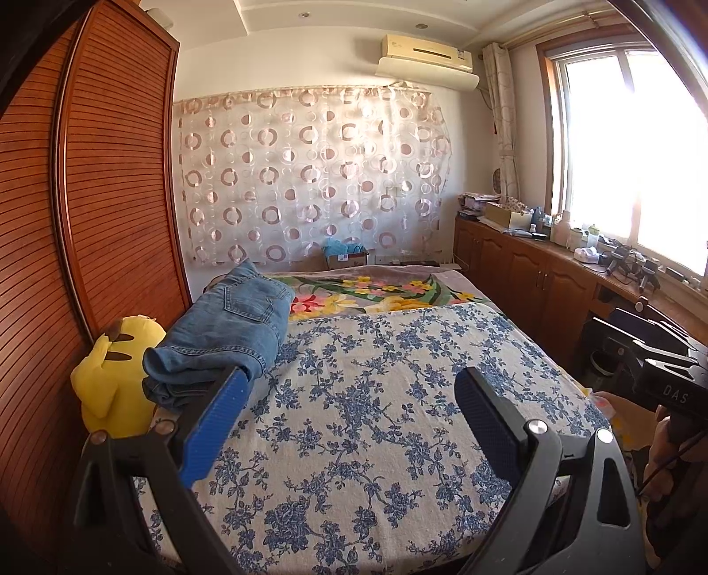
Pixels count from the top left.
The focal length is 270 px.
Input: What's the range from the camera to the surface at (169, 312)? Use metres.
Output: Its depth is about 1.041 m.
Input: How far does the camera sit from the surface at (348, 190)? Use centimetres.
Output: 205.3 cm.
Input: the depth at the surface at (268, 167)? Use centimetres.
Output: Estimated at 186.4 cm.
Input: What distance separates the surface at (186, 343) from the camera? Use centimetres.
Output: Its depth is about 32.6 cm.
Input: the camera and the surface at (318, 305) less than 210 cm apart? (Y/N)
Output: Y
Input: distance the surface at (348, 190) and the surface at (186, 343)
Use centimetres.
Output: Around 195.1 cm, point to point.
